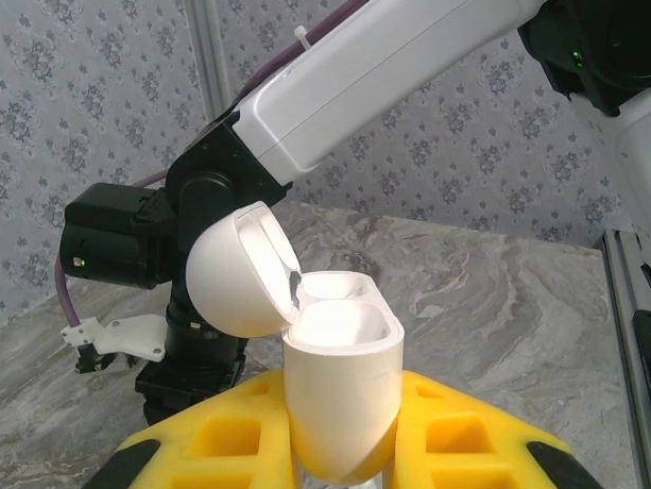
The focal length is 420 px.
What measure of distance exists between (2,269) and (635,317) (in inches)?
31.35

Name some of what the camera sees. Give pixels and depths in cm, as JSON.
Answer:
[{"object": "white charging case", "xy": [342, 380], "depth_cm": 6.4}]

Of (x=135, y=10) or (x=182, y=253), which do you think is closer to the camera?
(x=182, y=253)

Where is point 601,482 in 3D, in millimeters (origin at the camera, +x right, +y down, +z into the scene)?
(222, 191, 327)

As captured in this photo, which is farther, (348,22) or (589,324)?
(589,324)

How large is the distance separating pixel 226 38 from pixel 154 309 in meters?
0.532

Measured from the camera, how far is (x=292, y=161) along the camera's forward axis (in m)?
0.251

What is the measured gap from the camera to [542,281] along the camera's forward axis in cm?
55.4

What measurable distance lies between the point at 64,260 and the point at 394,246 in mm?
466

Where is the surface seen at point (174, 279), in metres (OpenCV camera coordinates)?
(-0.111, 0.026, 0.310)

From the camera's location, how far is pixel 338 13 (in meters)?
0.232

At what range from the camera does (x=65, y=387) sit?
450 millimetres

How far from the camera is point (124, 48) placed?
2.185 feet

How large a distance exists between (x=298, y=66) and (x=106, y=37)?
1.826ft

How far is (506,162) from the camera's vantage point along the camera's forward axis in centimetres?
67.8

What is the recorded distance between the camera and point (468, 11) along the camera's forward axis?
215 millimetres

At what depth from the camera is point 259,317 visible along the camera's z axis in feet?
0.217

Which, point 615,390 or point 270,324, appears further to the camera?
point 615,390
